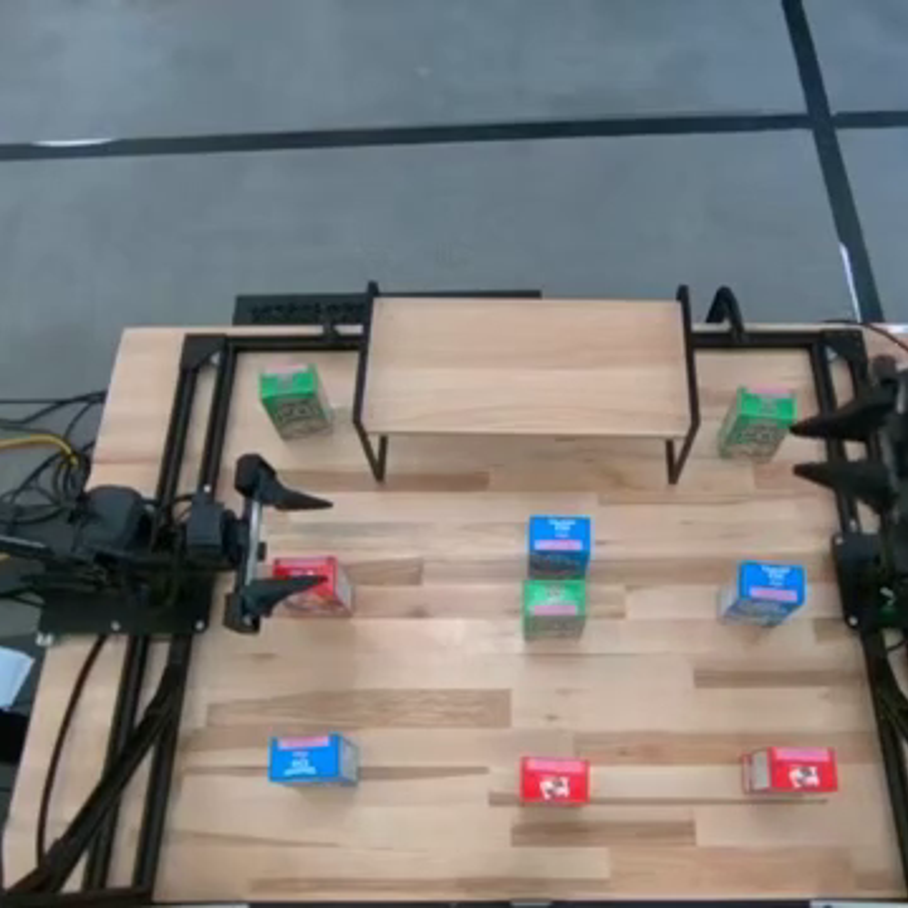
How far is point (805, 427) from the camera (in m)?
0.742
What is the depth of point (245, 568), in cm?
83.3
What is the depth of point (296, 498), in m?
0.850
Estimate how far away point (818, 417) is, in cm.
73.4
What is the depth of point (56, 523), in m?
0.857
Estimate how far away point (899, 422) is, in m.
0.712
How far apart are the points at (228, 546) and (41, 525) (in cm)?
21.8
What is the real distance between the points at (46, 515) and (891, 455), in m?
0.851
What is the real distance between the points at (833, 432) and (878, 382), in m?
0.060
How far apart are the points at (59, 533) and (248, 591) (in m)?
0.232
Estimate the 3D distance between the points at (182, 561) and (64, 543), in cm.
13.9
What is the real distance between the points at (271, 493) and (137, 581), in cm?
19.8
